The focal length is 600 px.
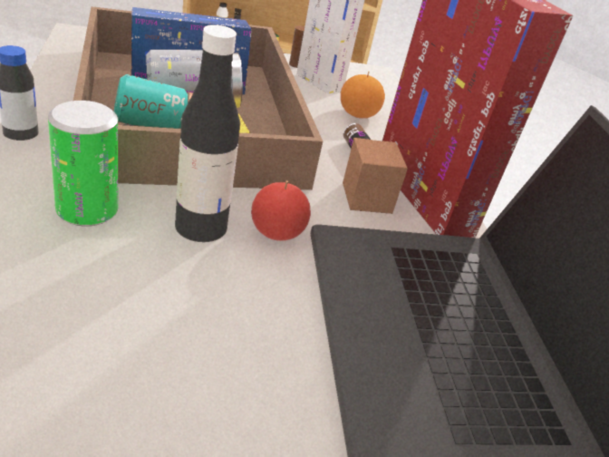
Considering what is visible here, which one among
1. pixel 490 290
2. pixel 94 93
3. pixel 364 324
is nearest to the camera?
pixel 364 324

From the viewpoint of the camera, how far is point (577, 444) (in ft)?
1.733

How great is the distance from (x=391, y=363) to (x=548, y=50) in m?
0.368

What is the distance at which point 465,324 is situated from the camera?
629mm

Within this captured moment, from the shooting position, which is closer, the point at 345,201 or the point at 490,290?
the point at 490,290

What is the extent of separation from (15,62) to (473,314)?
1.982 ft

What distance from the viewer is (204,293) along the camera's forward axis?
61.5cm

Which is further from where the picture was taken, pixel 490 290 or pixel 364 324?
pixel 490 290

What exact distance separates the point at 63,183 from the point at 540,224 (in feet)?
1.708

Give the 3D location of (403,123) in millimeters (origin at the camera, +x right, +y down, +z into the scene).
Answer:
(137, -144, 823)

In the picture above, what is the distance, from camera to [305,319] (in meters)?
0.610

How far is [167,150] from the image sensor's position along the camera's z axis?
2.377 feet

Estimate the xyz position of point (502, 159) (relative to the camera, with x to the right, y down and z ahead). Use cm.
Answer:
(23.7, -8.3, 71.0)

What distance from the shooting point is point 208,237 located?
0.676m

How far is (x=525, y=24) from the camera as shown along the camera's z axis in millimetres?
601

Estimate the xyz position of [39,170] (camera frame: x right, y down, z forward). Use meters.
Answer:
(-0.319, -0.070, 0.732)

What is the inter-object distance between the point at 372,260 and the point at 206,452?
11.76 inches

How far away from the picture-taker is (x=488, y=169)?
28.04 inches

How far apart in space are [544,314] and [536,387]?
0.285ft

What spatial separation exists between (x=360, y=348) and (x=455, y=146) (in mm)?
290

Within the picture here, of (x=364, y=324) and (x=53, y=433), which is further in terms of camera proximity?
(x=364, y=324)

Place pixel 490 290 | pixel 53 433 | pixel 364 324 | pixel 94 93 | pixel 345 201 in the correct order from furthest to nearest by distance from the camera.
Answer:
1. pixel 94 93
2. pixel 345 201
3. pixel 490 290
4. pixel 364 324
5. pixel 53 433

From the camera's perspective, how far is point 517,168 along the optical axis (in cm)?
263.9
